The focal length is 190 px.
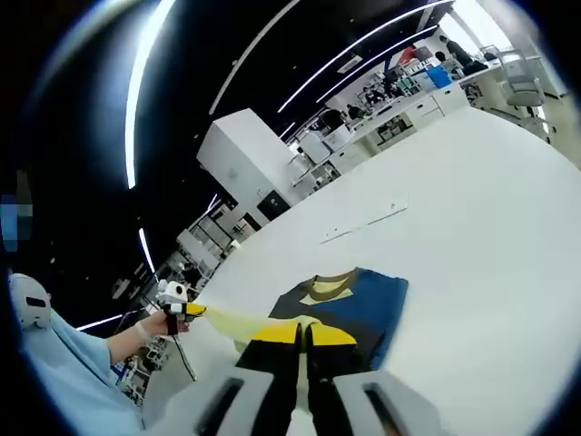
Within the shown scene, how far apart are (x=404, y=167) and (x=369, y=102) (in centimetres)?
541.9

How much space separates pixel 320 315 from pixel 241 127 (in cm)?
328.0

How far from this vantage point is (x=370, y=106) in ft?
14.337

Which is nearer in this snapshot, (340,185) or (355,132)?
(340,185)

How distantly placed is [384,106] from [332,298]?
541.2 cm

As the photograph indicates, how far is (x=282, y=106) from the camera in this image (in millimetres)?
4201

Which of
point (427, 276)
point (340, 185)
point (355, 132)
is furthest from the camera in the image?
point (355, 132)

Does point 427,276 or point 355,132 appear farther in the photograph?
point 355,132

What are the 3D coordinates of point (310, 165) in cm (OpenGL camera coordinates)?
(13.0, 96.6, -264.1)

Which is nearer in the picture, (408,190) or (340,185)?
(408,190)

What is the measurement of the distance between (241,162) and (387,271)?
2971mm

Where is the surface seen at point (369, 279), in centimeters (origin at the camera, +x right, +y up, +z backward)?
(12.2, -8.3, -32.1)

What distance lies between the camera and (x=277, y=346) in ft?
0.264

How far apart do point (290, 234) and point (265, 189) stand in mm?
2201

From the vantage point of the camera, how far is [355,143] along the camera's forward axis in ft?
6.906

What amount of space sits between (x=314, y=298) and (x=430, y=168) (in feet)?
1.546

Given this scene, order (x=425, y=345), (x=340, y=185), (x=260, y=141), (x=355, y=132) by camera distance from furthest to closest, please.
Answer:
(x=260, y=141) > (x=355, y=132) > (x=340, y=185) > (x=425, y=345)

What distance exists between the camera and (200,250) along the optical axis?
18.230 feet

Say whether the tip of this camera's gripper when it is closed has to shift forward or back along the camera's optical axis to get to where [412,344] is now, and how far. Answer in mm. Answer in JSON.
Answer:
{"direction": "forward", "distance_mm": 50}

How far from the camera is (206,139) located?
275.1cm

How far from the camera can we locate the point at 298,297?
0.442m

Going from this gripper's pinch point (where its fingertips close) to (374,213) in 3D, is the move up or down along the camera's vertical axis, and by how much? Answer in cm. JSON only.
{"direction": "up", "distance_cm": 10.7}

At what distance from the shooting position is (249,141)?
9.128ft

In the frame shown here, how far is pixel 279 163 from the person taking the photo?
9.973 feet

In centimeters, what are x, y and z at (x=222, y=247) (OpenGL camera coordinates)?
(-257.1, -48.5, -592.9)

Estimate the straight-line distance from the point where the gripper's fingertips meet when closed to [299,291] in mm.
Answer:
349

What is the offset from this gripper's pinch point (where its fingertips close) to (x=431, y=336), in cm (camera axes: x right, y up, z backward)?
(14.6, -7.0, -3.8)
